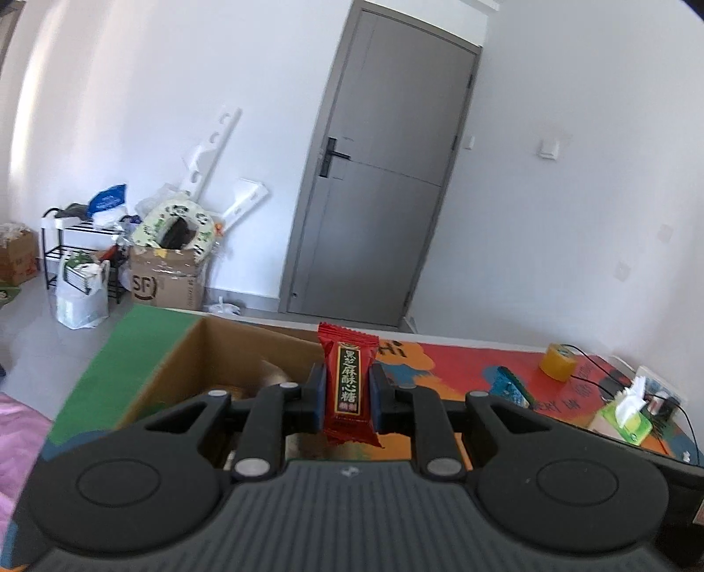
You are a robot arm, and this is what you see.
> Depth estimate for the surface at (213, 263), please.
Roughly 72.2 in from the viewpoint.
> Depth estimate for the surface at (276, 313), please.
Roughly 79.6 in from the viewpoint.
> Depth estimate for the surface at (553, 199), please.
Roughly 42.1 in from the viewpoint.
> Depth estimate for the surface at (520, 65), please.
Roughly 47.7 in from the viewpoint.
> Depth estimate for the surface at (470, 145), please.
Roughly 66.6 in from the viewpoint.
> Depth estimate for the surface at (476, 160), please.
Roughly 63.9 in from the viewpoint.
